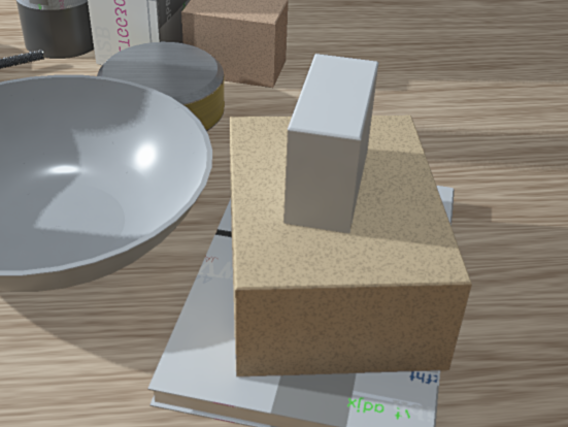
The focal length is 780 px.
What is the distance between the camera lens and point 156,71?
1.722ft

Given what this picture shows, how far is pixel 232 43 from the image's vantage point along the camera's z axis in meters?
0.566

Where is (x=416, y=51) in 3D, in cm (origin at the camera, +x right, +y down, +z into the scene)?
(10.7, -13.1, 63.5)

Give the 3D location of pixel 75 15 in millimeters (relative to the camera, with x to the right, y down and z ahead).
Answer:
(-157, -148, 591)

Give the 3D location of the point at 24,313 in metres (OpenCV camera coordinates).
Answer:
(-0.133, 0.051, 0.398)

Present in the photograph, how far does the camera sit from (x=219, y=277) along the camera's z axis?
0.405m

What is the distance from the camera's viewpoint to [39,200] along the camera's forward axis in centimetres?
46.3

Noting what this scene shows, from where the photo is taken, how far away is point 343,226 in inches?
13.56

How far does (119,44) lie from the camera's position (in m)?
0.583

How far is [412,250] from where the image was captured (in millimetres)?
341

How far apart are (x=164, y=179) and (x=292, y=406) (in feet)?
0.570

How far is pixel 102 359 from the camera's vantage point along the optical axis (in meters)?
0.377

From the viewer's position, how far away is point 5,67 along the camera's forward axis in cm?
57.8
